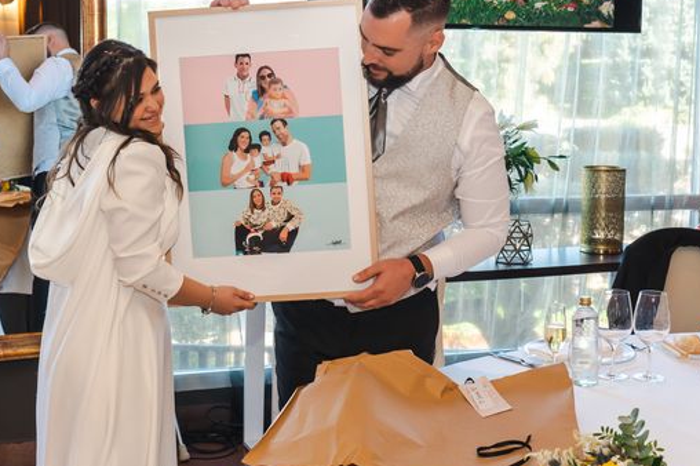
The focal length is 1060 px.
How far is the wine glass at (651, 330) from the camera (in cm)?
257.6
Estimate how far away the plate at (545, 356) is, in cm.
258.0
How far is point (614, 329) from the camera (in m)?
2.52
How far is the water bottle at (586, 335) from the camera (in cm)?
236.5
